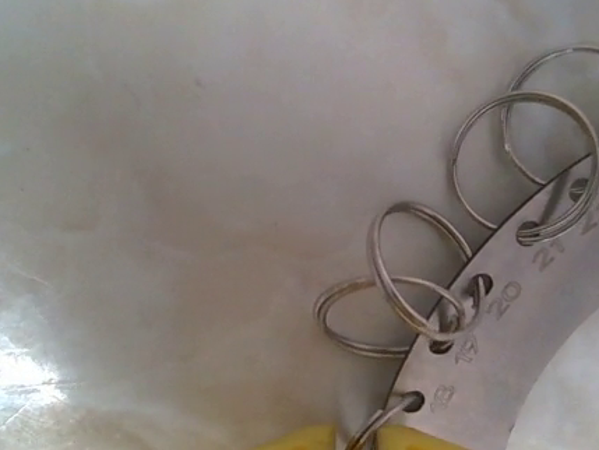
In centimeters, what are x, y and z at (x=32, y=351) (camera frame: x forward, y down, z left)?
(8.5, 1.9, 3.9)

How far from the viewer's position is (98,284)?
0.275 ft

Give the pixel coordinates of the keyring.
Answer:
(531, 234)

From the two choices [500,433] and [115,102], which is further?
[500,433]

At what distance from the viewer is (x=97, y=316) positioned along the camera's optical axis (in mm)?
85

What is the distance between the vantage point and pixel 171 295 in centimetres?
8.6

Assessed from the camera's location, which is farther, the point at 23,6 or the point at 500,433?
the point at 500,433

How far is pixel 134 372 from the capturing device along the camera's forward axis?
0.291ft

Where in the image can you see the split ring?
[365, 436]

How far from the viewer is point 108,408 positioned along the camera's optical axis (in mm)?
89

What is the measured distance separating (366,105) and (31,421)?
0.232 ft

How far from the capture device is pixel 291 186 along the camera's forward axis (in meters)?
0.085

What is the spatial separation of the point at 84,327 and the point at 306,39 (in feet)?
0.176

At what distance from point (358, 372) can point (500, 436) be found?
36 millimetres

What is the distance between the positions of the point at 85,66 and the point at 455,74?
0.053m

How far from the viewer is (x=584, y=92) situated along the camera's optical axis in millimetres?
90

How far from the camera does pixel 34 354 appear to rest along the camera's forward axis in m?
0.085

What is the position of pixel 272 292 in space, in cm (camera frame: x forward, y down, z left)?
(8.9, 1.1, 0.4)
